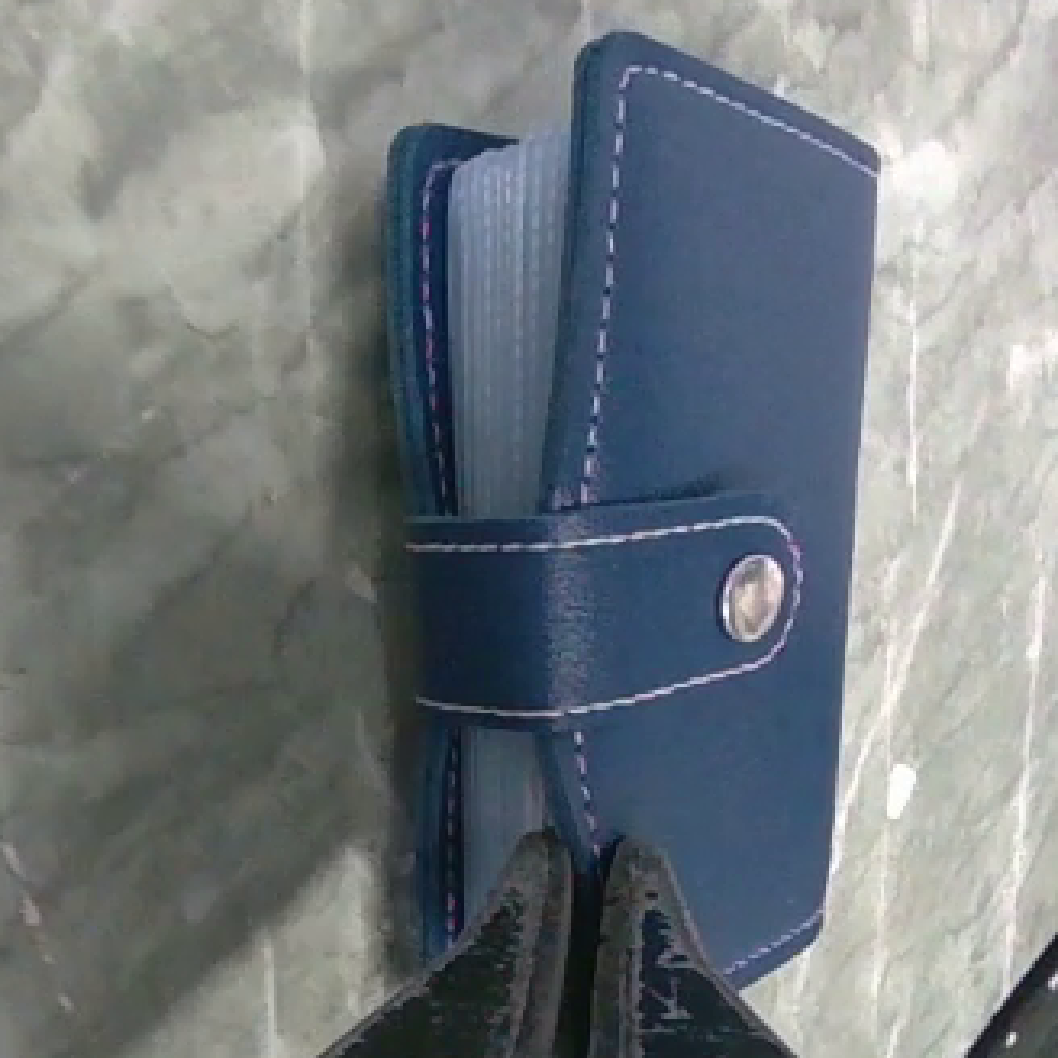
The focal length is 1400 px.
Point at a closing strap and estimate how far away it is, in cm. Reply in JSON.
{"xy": [601, 611], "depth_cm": 13.7}
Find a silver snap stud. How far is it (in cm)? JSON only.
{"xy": [753, 588], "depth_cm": 15.4}
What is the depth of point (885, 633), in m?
0.242
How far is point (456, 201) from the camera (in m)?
0.141
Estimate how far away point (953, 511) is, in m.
0.251
